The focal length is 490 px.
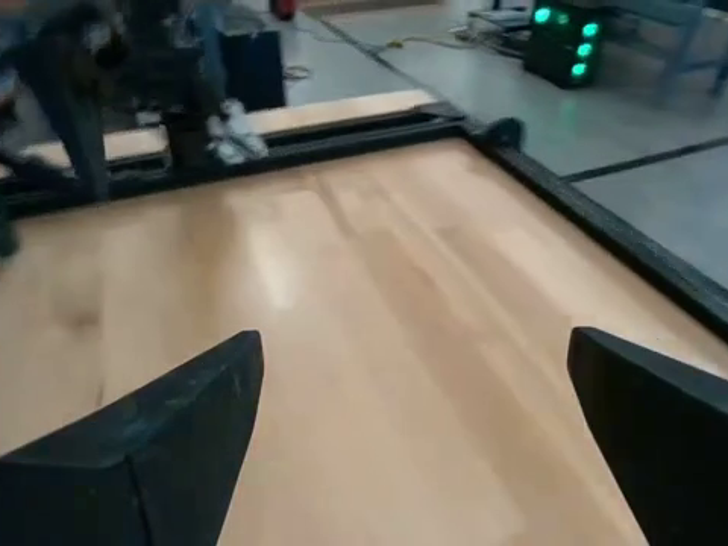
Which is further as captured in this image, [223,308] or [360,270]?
[360,270]

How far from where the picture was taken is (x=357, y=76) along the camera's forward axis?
331.4 centimetres

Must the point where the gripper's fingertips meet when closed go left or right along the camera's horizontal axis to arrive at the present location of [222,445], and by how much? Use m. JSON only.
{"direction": "left", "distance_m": 0.035}

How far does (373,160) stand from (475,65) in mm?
3347

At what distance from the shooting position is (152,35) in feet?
1.54

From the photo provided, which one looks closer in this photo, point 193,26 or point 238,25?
point 193,26

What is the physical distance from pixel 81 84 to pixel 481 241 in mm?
378

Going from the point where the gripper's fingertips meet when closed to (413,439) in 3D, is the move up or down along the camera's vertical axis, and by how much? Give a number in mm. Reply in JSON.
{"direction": "down", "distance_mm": 96}

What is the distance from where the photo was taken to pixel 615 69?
3571mm

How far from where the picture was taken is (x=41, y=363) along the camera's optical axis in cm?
38.4

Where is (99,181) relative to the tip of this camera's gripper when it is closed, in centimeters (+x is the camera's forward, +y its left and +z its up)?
(14.4, 14.7, 6.6)

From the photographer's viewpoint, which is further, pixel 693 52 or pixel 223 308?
pixel 693 52

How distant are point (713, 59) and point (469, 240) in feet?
12.17

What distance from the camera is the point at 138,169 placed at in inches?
23.48

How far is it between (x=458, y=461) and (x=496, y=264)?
21.8 cm

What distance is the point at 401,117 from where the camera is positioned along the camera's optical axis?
28.04 inches

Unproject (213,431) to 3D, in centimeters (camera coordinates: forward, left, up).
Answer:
(8.1, 2.5, -2.6)

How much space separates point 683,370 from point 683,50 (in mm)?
3717

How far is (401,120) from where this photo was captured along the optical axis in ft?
2.33

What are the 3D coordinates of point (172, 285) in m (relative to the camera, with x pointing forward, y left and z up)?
(0.456, 0.178, -0.012)

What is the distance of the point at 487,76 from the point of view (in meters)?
3.44

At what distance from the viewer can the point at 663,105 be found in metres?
3.10

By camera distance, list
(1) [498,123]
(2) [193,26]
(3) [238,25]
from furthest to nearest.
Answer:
1. (3) [238,25]
2. (1) [498,123]
3. (2) [193,26]

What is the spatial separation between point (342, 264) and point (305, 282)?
0.140 ft

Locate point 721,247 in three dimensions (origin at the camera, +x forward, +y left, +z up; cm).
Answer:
(197.2, -144.3, 10.1)

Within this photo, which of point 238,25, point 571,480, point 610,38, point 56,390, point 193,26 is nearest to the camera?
point 571,480

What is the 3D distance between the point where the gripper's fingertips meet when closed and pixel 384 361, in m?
0.29
